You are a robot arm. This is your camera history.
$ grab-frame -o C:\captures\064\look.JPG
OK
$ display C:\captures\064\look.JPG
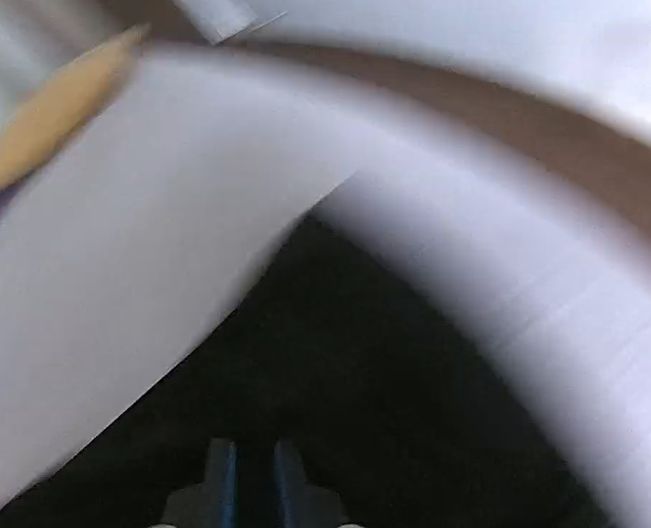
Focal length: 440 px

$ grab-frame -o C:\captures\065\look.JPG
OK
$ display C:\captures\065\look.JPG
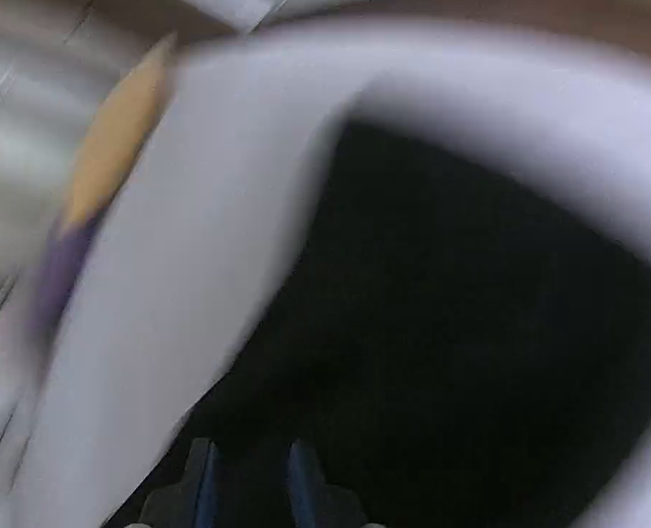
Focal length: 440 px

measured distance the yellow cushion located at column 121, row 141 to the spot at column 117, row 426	79.2 cm
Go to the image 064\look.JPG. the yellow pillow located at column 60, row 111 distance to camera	87.6 cm
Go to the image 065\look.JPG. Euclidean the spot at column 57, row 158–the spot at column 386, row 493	293.0 cm
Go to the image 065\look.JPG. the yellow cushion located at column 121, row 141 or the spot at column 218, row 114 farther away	The yellow cushion located at column 121, row 141
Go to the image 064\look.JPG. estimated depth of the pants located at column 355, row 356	17.8 cm
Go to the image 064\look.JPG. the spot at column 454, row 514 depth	11.9 cm
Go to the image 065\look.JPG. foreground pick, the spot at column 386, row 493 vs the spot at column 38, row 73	The spot at column 386, row 493
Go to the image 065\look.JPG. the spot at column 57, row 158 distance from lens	239.8 cm
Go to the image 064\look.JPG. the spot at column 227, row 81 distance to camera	49.0 cm
